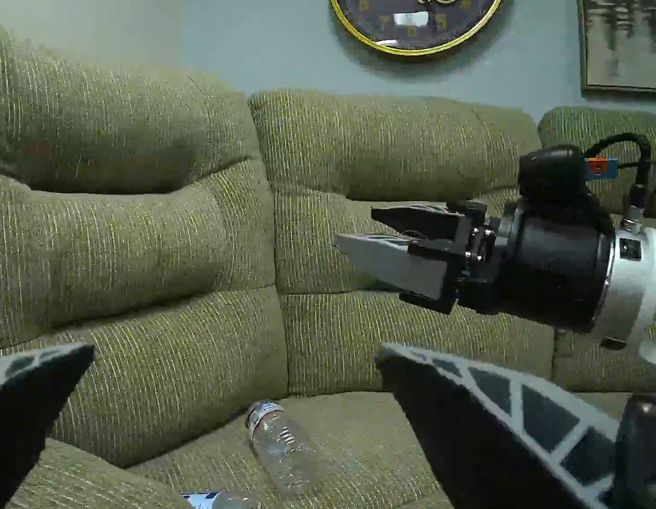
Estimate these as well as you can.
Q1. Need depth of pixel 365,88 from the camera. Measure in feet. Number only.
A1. 5.0

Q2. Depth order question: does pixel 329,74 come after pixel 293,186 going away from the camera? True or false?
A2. True.

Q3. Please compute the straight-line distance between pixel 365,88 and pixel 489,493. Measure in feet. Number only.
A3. 5.2

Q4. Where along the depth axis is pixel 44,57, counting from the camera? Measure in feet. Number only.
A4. 1.7

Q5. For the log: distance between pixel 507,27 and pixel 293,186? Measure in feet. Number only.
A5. 3.3

